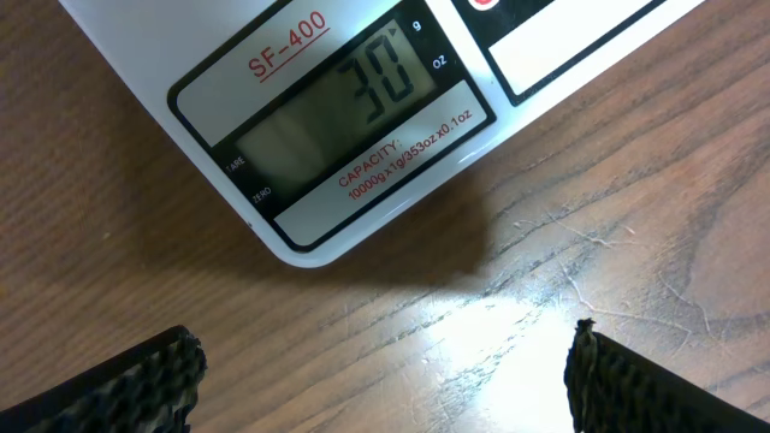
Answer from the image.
**Question:** In the real world, how wide is the display seen at (311, 132) (cm)?
**Answer:** A gripper closing on the display seen at (311, 132) needs an opening of about 1.9 centimetres.

**Question:** Next: overall length of the display seen at (311, 132). (in cm)
**Answer:** In real life, the display seen at (311, 132) is about 5.1 centimetres long.

